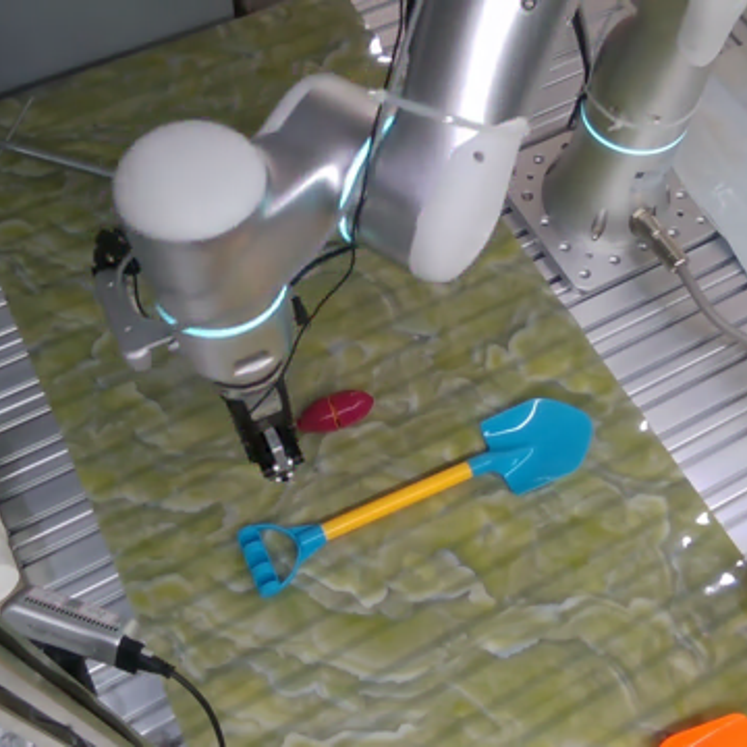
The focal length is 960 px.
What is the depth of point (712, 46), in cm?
95.4
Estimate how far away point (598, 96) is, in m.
1.051
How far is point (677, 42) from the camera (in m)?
0.934
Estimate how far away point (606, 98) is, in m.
1.040
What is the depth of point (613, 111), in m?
1.044
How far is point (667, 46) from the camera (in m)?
0.946
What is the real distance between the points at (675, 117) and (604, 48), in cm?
10.6
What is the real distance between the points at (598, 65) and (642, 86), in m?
0.064
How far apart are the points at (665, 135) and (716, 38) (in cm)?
13.7
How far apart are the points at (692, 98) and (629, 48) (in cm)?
9.7
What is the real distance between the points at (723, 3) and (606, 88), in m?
0.170
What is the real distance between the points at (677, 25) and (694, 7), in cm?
3.2
